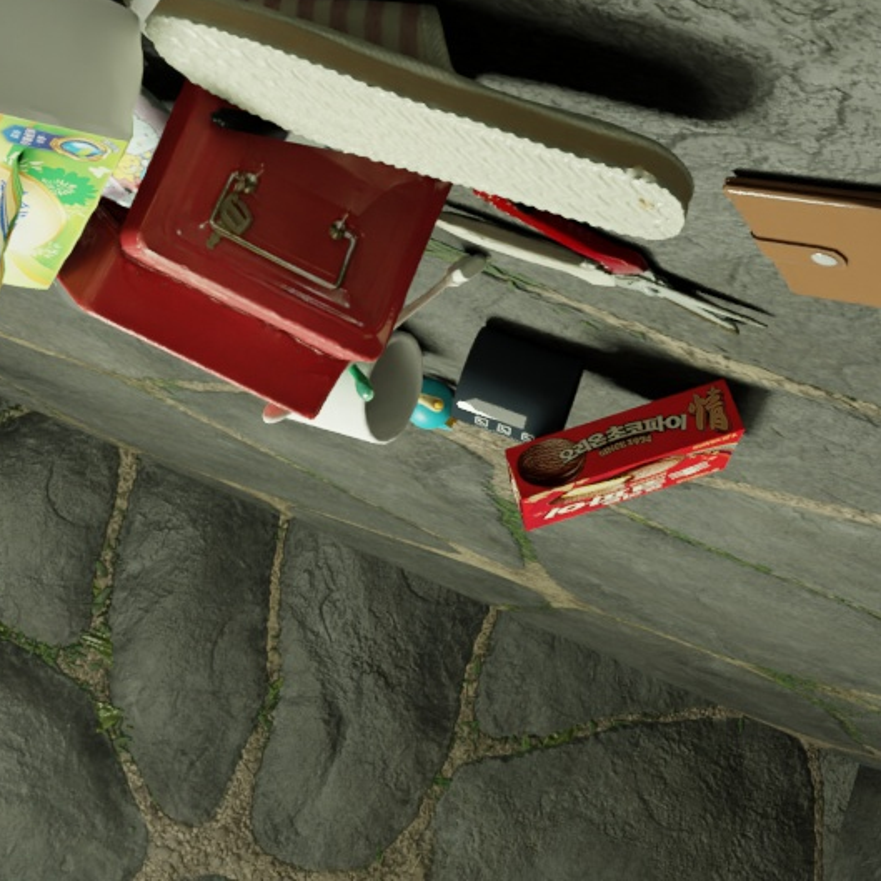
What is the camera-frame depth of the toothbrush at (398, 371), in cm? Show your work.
Edges: (266, 424), (487, 255)
Real span parallel to the image plane ≈ 16.8 cm
Apparent span = sqrt((487 - 266)^2 + (424 - 255)^2) = 278 px
Focal length ≈ 1530 px
Depth = focal length * real span / apparent span = 1530 * 16.8 / 278 = 92.5 cm
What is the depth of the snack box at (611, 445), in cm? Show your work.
Edges: (516, 491), (740, 418)
Real span parallel to the image plane ≈ 16.5 cm
Apparent span = sqrt((740 - 516)^2 + (491 - 418)^2) = 236 px
Depth = focal length * real span / apparent span = 1530 * 16.5 / 236 = 107.0 cm
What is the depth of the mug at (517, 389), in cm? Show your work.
Edges: (463, 366), (571, 409)
Real span parallel to the image plane ≈ 8.5 cm
Apparent span = sqrt((571 - 463)^2 + (409 - 366)^2) = 116 px
Depth = focal length * real span / apparent span = 1530 * 8.5 / 116 = 112.1 cm
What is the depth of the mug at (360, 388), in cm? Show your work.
Edges: (296, 422), (408, 333)
Real span parallel to the image plane ≈ 11.7 cm
Apparent span = sqrt((408 - 296)^2 + (422 - 333)^2) = 143 px
Depth = focal length * real span / apparent span = 1530 * 11.7 / 143 = 125.2 cm
